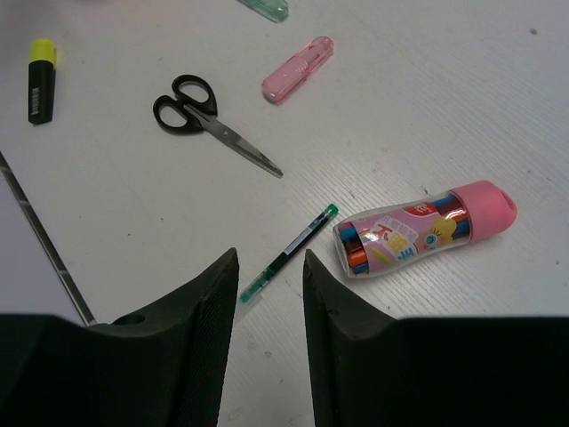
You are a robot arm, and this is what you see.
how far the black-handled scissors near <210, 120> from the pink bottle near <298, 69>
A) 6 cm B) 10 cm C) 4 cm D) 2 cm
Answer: B
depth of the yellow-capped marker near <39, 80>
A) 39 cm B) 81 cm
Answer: A
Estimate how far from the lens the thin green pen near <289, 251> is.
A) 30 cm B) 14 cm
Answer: A
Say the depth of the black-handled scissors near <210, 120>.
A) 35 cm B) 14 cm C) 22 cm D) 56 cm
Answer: A
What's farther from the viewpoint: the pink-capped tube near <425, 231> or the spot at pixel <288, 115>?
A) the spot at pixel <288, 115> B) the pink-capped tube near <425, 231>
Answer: A
